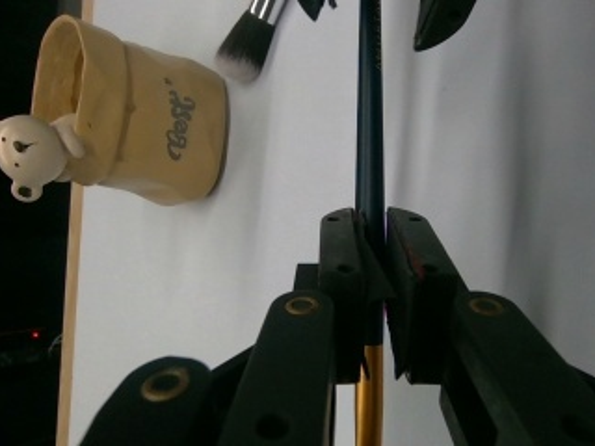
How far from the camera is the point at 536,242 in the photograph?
0.398 ft

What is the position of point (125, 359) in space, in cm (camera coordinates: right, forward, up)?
(-13.2, 32.1, -10.5)

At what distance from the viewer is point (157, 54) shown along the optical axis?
0.686 ft

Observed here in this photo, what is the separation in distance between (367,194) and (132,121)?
0.144 meters

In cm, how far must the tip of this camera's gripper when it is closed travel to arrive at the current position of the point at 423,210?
4.8

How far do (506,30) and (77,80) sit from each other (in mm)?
213

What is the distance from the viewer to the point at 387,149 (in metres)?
0.160

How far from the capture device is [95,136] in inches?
7.26

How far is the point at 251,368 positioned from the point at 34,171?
0.158 m

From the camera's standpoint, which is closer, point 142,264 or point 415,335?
point 415,335

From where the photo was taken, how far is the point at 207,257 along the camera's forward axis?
0.247m

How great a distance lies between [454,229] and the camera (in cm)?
14.0

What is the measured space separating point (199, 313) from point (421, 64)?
0.613 feet

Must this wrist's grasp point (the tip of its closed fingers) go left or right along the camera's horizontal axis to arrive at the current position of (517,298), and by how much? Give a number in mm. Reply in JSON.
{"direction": "right", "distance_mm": 52}

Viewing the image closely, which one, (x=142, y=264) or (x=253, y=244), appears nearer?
(x=253, y=244)

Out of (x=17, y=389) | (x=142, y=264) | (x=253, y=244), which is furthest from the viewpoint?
(x=17, y=389)

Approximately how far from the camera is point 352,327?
73mm

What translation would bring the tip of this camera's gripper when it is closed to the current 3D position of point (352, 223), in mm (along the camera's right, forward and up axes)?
(-7, -24, 7)

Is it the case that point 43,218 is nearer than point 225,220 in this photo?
No

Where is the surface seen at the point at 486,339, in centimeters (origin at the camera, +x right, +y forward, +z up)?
(2.9, 5.9, -1.8)

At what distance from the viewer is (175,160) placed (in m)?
0.211

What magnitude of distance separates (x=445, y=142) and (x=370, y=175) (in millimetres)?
69

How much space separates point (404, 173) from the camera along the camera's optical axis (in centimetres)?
15.5

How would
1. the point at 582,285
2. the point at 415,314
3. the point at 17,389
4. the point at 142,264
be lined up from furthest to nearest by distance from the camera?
the point at 17,389 → the point at 142,264 → the point at 582,285 → the point at 415,314

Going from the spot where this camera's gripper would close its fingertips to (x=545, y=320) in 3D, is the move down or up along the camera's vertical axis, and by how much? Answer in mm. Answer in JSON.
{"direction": "down", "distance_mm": 23}

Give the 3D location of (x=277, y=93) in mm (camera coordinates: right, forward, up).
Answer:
(-10, 206, 65)
